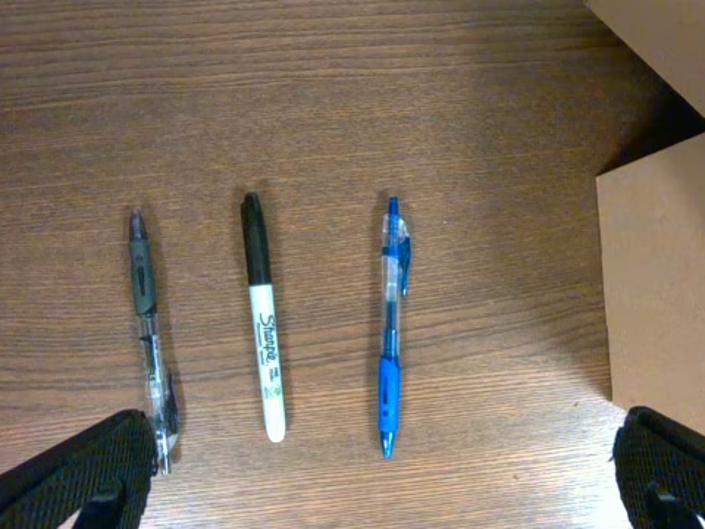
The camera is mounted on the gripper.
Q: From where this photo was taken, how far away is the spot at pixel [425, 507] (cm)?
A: 26.7 centimetres
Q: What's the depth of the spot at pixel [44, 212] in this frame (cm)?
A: 27.9 centimetres
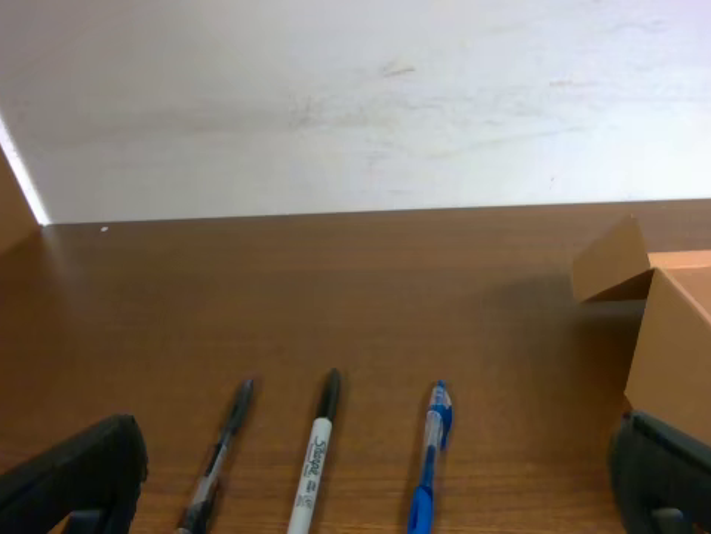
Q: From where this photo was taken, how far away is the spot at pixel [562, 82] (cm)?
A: 53.2 centimetres
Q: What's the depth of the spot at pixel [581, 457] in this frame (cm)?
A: 27.7 centimetres
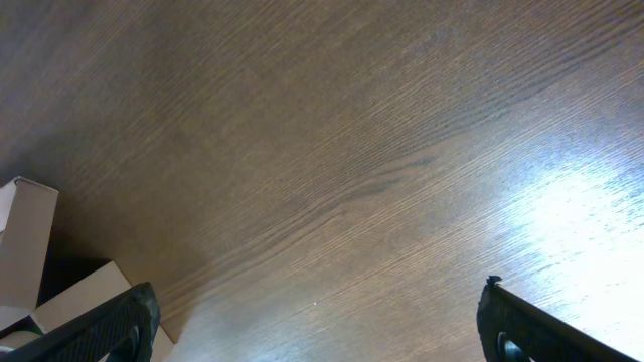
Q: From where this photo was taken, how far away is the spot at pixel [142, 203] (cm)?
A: 36.6 centimetres
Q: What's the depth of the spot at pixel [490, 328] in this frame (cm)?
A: 8.8 centimetres
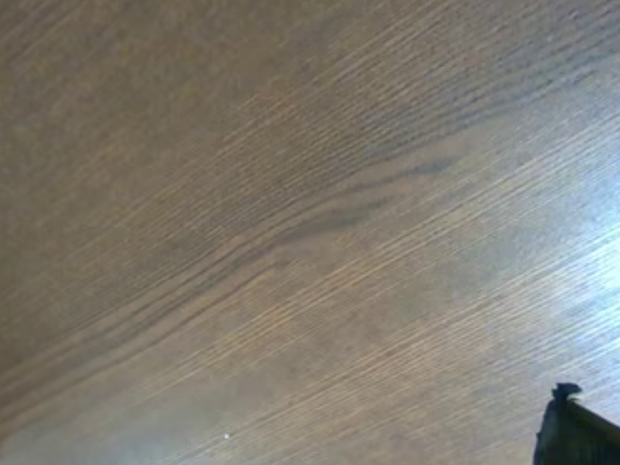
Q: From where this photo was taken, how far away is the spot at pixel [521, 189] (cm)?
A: 31.9 centimetres
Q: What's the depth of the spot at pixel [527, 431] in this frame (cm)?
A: 35.9 centimetres
